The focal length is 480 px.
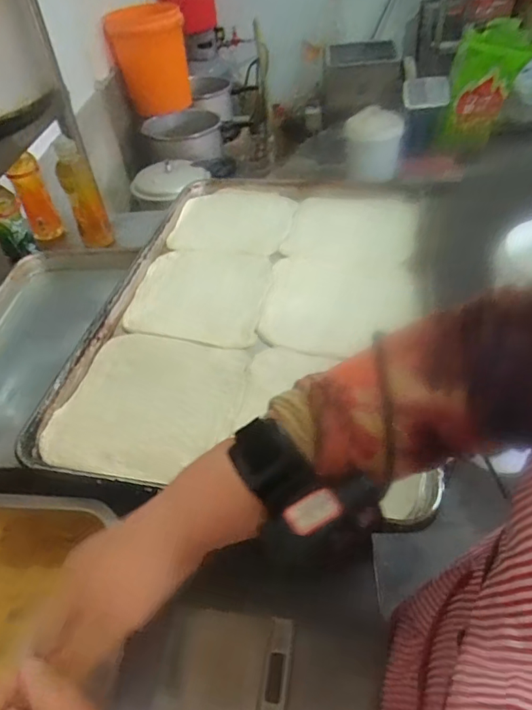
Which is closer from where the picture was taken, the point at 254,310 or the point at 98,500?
the point at 98,500

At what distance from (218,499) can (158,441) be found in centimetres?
22.4

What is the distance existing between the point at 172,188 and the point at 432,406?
1.626m

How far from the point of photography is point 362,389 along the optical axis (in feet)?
0.963

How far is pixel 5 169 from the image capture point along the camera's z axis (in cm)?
101.3

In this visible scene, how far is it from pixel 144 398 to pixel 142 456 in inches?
3.14

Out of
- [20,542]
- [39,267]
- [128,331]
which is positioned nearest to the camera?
[20,542]

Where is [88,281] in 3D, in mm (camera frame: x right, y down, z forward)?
(-282, -117, 770)

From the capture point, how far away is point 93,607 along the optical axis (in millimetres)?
274

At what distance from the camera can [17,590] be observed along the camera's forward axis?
0.414m

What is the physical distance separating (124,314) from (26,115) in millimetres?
355

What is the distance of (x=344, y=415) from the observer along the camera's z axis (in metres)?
0.286

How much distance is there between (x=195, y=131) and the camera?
2003mm

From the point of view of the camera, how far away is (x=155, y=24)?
1.973 metres

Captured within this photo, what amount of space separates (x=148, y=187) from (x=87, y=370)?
1325 mm

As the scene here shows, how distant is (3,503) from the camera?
46.1 cm

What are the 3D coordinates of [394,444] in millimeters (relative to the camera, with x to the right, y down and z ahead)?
(78, 54, 292)

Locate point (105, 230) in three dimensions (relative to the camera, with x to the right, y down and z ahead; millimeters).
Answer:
(-354, -275, 1069)

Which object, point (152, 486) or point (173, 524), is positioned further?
point (152, 486)

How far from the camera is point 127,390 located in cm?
54.7

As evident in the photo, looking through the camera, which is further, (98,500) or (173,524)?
(98,500)

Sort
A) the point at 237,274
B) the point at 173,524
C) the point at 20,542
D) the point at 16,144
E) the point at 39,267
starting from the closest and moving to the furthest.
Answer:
the point at 173,524 < the point at 20,542 < the point at 237,274 < the point at 39,267 < the point at 16,144

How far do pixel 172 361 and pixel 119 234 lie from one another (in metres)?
0.611
